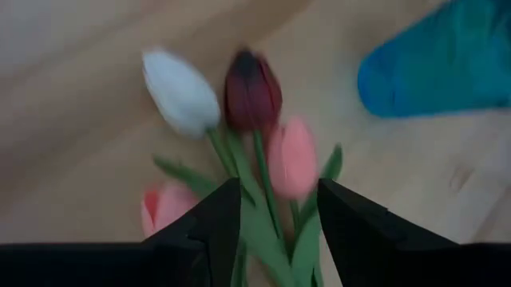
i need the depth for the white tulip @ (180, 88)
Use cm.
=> 12.7cm.
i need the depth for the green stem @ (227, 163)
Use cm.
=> 15.1cm.
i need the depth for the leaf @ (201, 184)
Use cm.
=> 14.3cm.
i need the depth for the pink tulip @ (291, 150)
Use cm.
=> 15.1cm.
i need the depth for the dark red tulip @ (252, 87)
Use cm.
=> 14.3cm.
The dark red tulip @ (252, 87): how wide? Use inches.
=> 1.2in.
